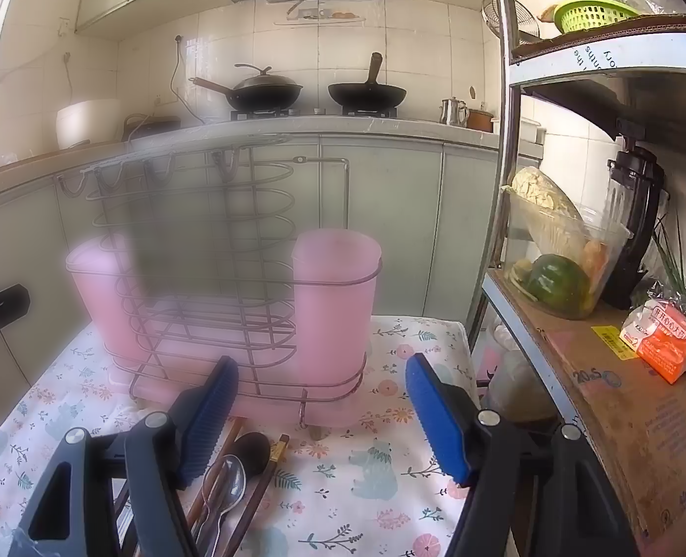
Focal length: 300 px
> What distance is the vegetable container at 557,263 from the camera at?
0.378 meters
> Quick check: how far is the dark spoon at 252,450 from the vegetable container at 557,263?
0.464 meters
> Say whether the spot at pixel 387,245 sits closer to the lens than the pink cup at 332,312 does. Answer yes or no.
no
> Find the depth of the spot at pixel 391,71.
1.208 meters
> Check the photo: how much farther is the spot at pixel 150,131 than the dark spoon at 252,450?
0.774 meters
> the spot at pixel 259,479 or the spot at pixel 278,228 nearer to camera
the spot at pixel 259,479
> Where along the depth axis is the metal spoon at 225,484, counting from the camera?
0.183 meters
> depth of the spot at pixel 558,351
0.307 meters
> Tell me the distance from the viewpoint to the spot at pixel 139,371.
0.246 meters
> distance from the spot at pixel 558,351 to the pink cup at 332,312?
0.312 meters
